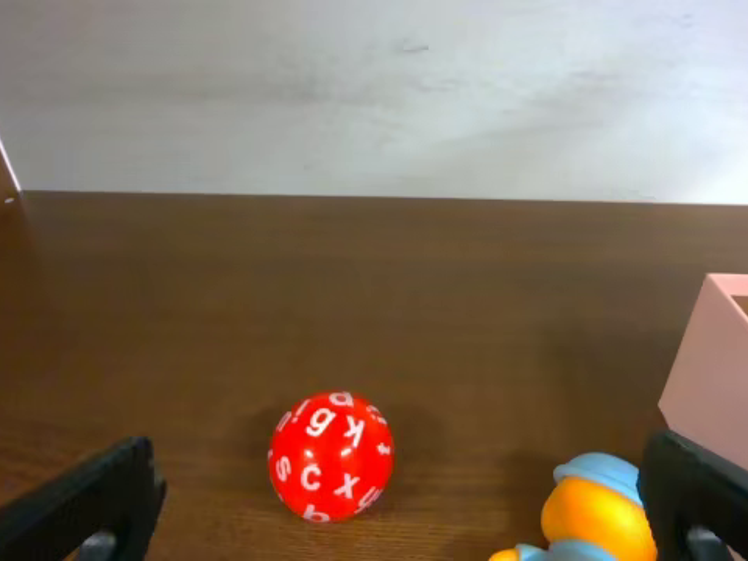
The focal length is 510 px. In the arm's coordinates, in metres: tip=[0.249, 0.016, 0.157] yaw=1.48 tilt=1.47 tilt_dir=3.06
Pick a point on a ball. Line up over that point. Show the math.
Ball: pixel (332, 441)
Spot straight below the gripper: below the picture
Gap right in the picture ~ -0.035 m
Gap up in the picture ~ 0.100 m
Picture right, in the arm's axes = (cos(yaw), sin(yaw)) = (cos(1.48), sin(1.48)) = (0.091, 0.996)
Picture up, in the arm's axes = (-sin(yaw), cos(yaw)) = (-0.996, 0.091)
Move = gap right * picture right + gap up * picture up = -0.035 * (0.091, 0.996) + 0.100 * (-0.996, 0.091) = (-0.103, -0.026) m
New position = tip + move = (0.249, 0.016) + (-0.103, -0.026) = (0.146, -0.010) m
Length of the move = sqrt((-0.103)**2 + (-0.026)**2) = 0.106 m
Lined up already (within 0.02 m)? 0.106 >= 0.02, so no
